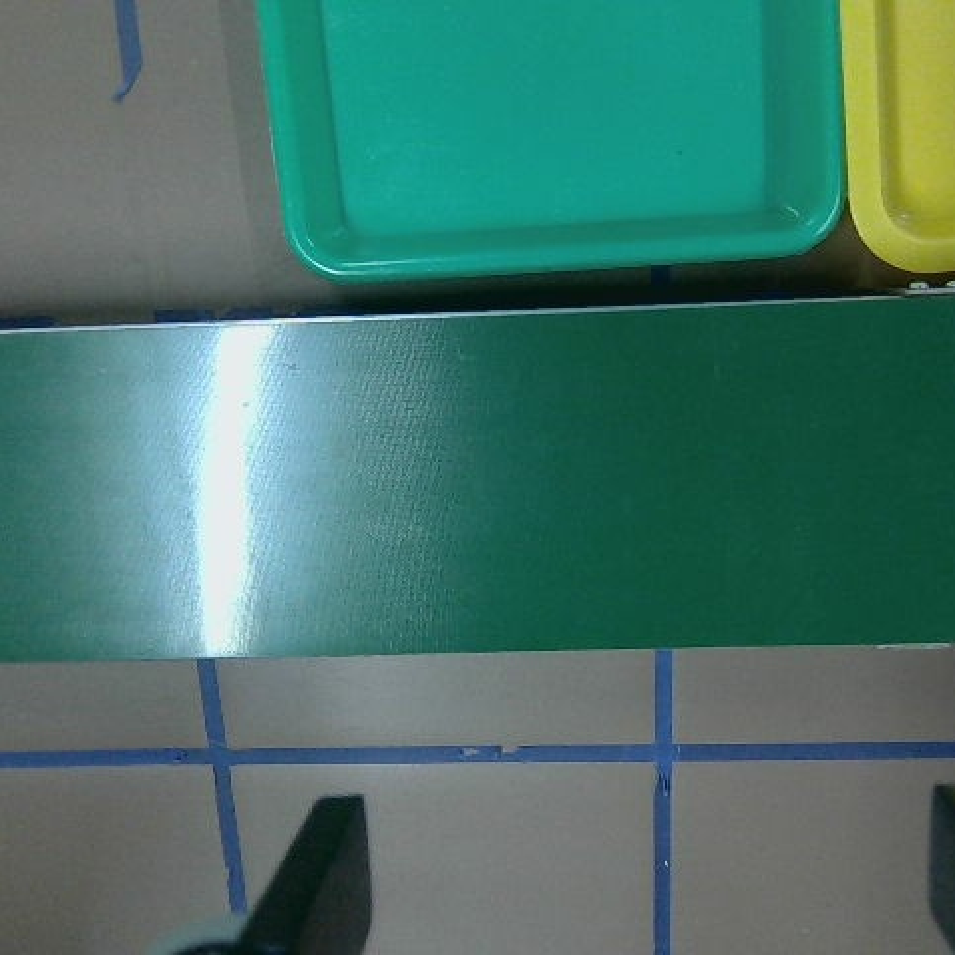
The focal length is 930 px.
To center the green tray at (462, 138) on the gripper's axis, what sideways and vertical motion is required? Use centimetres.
6.5cm to the left; 18.4cm up
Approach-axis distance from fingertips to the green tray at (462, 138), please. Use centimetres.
28.9cm
